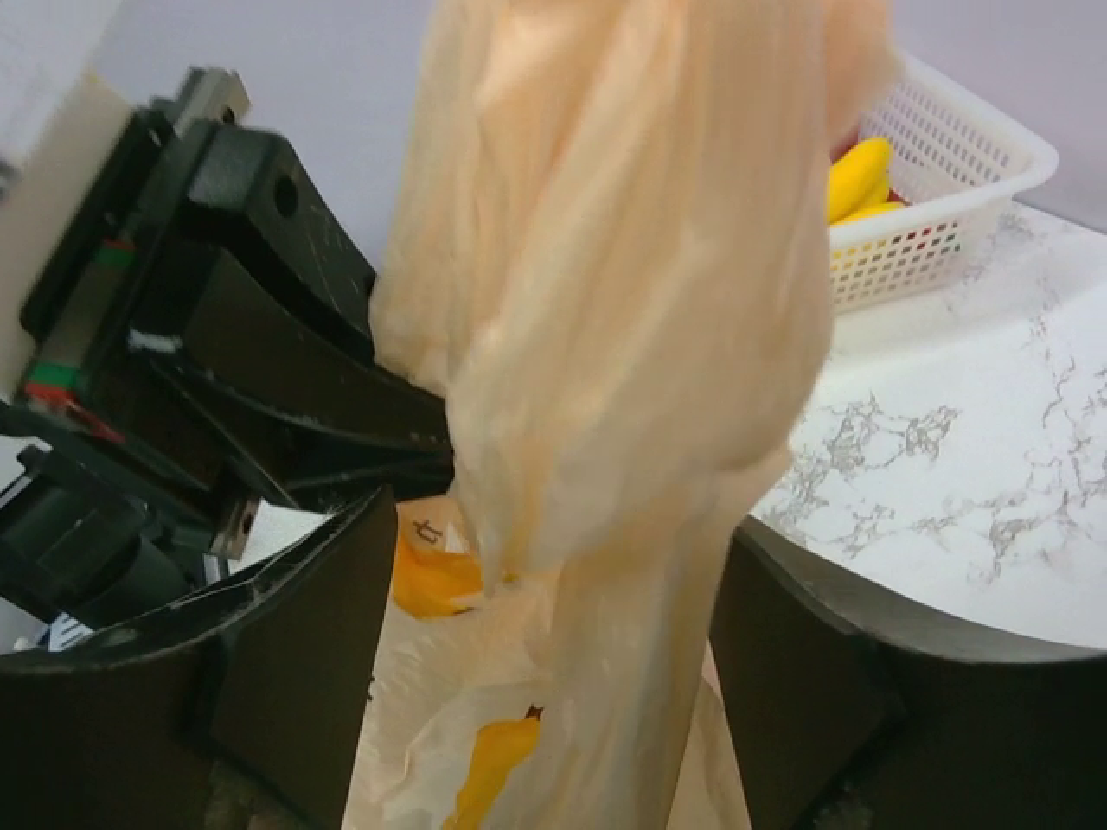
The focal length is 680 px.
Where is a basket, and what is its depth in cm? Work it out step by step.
Location: (962, 159)
Opposite edges: (852, 309), (986, 103)
Size in pixels = √((986 − 852)² + (309 − 103)²) = 246 px
True size ≈ 17.2 cm
Distance = focal length × true size ÷ size in pixels = 680 × 17.2 ÷ 246 = 47.5 cm
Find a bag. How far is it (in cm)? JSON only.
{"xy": [606, 284], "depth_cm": 10.6}
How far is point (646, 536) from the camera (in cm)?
12.1
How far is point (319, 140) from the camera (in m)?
0.65
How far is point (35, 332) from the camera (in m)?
0.11
